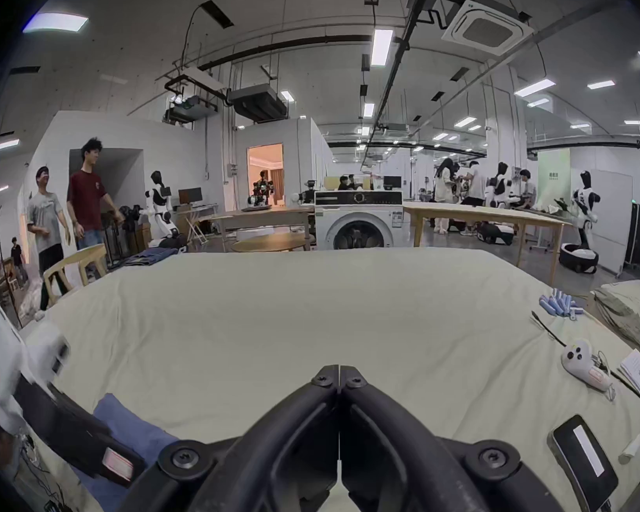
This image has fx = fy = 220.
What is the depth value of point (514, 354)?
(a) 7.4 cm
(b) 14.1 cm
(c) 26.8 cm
(c) 26.8 cm
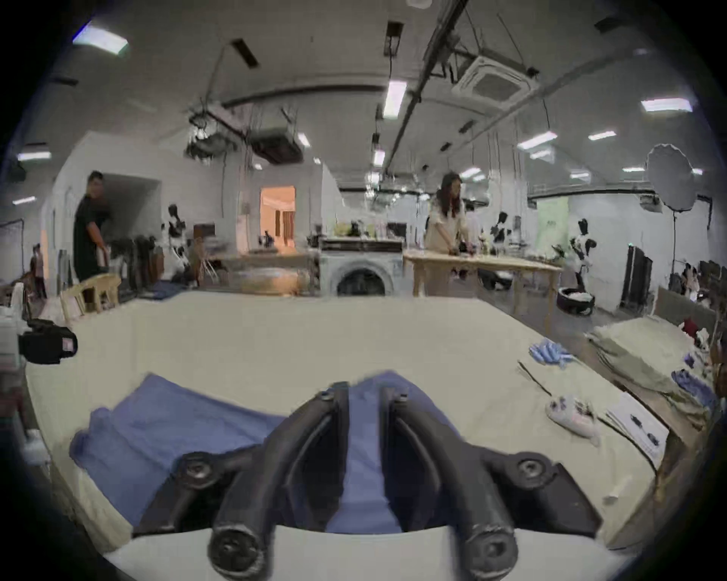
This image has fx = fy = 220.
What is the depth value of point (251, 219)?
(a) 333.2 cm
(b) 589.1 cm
(b) 589.1 cm
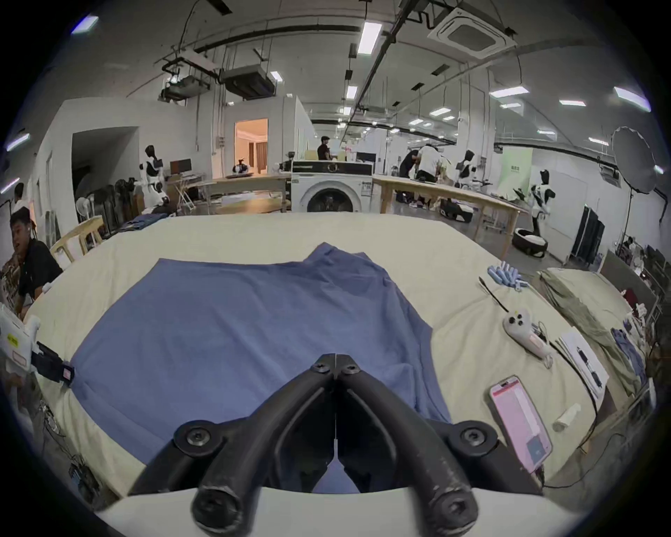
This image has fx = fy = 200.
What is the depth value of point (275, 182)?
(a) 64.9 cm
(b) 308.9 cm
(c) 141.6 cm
(c) 141.6 cm
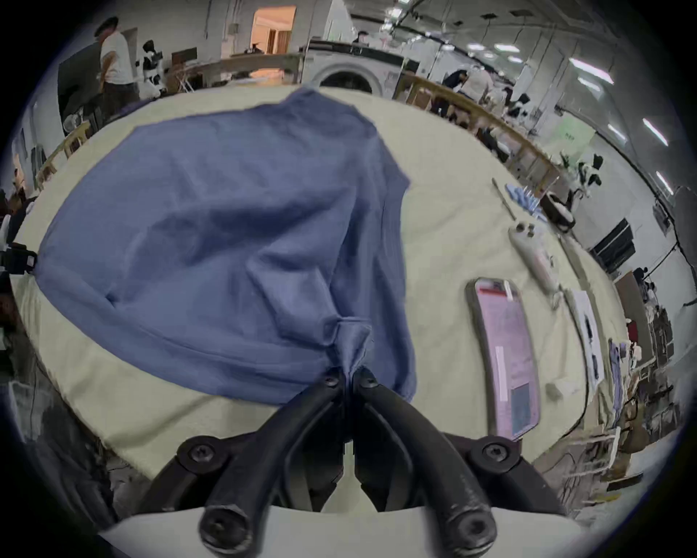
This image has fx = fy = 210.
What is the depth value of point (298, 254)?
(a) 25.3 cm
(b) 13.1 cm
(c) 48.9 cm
(b) 13.1 cm
